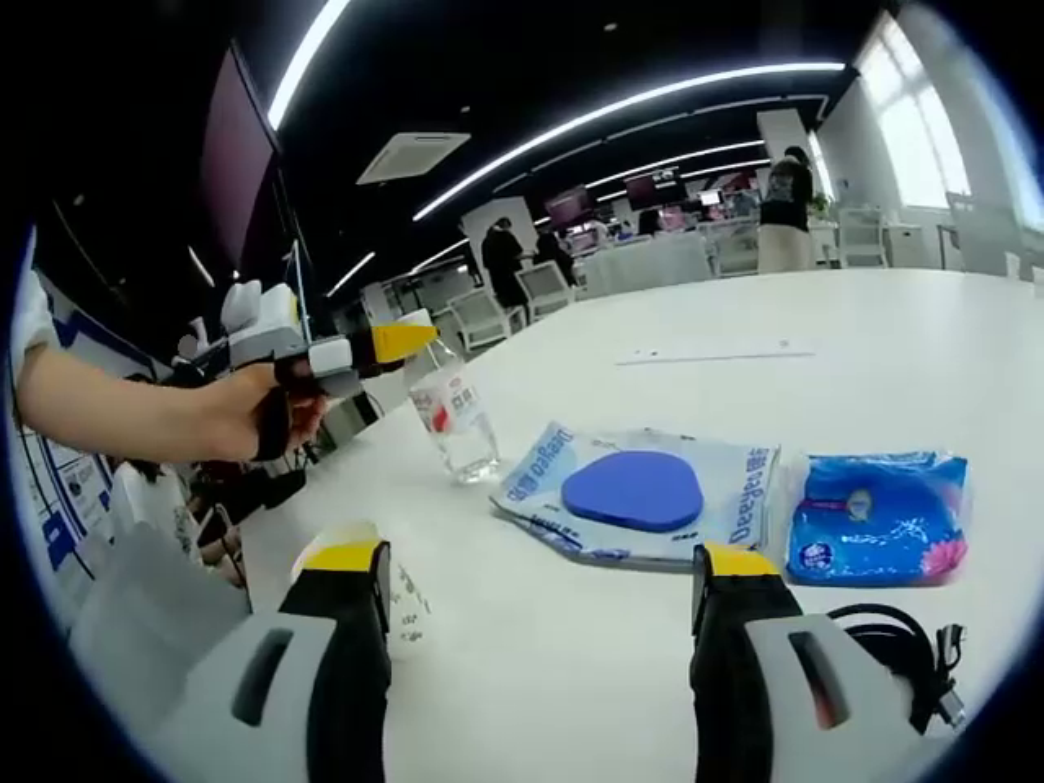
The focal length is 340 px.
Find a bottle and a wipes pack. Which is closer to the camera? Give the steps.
Bottle: at (447, 403), depth ≈ 30.4 cm
Wipes pack: at (734, 472), depth ≈ 20.9 cm
Depths: 20.9 < 30.4
Closer to the camera: wipes pack
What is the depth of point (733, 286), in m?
0.740
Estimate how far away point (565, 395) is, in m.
0.470
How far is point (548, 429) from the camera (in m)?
0.329
